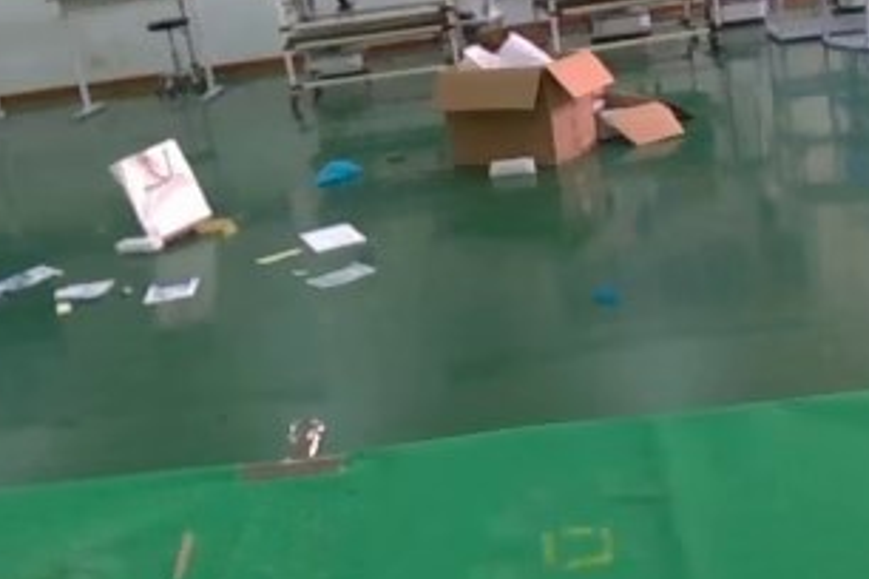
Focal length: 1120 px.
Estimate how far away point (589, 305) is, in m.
3.278
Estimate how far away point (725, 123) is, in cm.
517.4
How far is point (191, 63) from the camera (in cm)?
664.3
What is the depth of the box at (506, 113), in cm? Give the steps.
Real size ≈ 58.7 cm
Endpoints: (445, 120), (592, 105)
Size in pixels = √((592 - 445)² + (120 - 105)²) = 148 px
Depth = focal length × real size / size in pixels = 1120 × 58.7 / 148 = 444.2 cm
